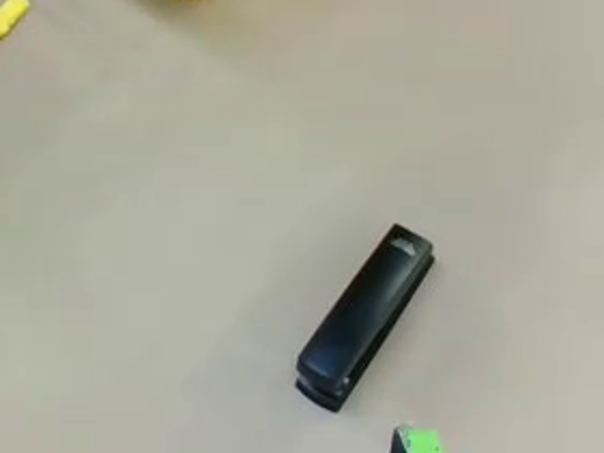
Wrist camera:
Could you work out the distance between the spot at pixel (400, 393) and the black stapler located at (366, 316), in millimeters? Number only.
65
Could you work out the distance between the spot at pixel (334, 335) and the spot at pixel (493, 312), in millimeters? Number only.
108
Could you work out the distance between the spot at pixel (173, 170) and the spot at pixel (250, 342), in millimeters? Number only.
148
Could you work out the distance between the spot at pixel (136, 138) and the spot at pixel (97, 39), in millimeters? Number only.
112
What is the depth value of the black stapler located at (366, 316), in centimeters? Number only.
45.5
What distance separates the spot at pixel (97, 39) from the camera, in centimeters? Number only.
64.5
